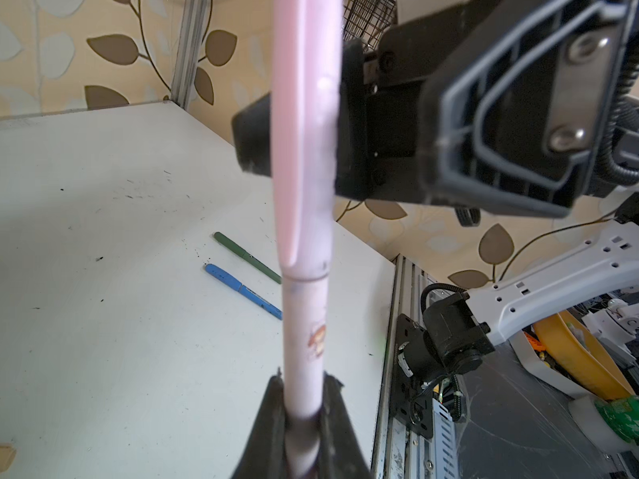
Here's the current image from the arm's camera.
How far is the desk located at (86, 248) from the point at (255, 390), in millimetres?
About 272 millimetres.
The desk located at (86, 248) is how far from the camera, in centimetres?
About 32.2 centimetres.
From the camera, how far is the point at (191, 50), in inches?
About 25.4 inches.
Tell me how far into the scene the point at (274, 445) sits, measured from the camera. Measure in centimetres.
About 6.4 centimetres.
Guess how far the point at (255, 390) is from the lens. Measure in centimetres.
About 32.0 centimetres.
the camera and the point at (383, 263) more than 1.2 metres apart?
No.
